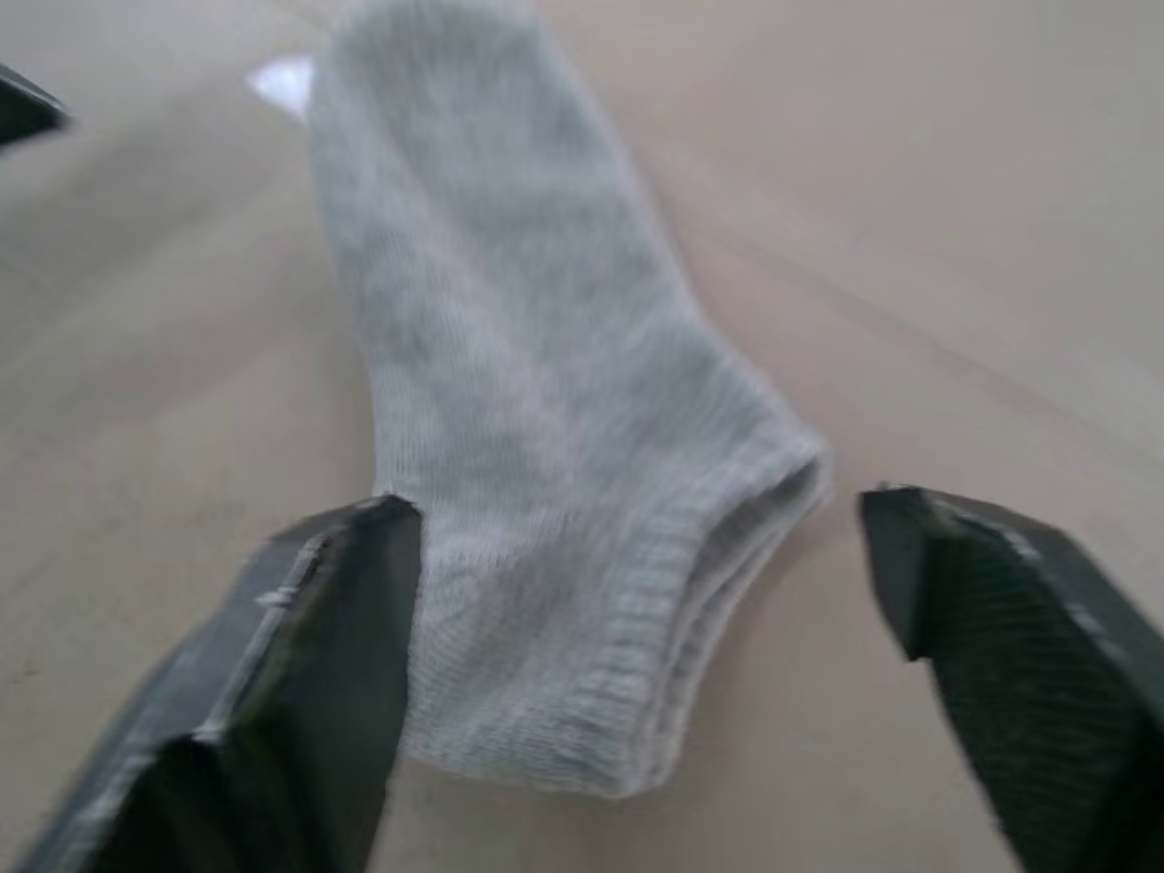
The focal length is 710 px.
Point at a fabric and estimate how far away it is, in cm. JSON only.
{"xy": [604, 473], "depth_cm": 15.2}
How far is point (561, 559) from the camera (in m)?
0.14
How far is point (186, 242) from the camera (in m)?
0.20
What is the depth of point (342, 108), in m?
0.19
